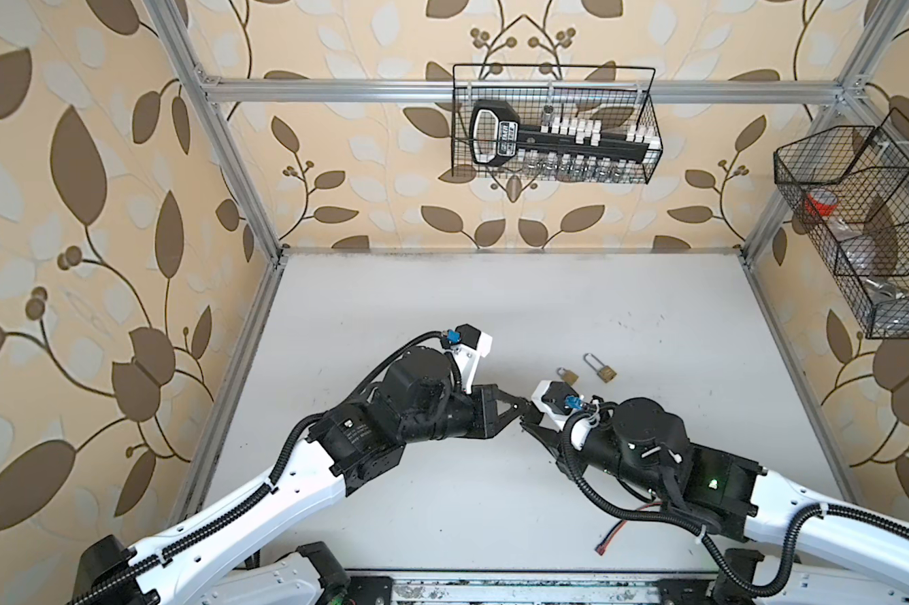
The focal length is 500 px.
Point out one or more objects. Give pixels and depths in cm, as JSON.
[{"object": "brass padlock long shackle", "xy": [606, 373], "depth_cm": 100.6}, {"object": "red black wire", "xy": [599, 550], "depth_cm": 80.5}, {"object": "socket set black holder", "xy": [572, 141], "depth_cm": 83.9}]
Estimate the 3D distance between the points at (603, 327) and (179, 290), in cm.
83.6
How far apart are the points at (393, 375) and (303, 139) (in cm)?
70.2
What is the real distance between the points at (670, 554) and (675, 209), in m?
0.733
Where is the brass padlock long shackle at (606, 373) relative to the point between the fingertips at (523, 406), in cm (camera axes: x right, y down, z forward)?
19.2, -0.3, 30.3
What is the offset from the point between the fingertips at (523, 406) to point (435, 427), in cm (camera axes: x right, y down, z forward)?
-11.4, 0.3, -10.5
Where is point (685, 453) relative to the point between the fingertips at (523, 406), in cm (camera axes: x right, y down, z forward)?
16.9, 2.3, -14.4
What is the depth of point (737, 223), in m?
1.201
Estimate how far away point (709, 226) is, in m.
1.200
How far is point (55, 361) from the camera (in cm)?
64.6
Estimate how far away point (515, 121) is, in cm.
84.1
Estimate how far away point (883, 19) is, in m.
0.826
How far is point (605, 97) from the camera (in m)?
0.927
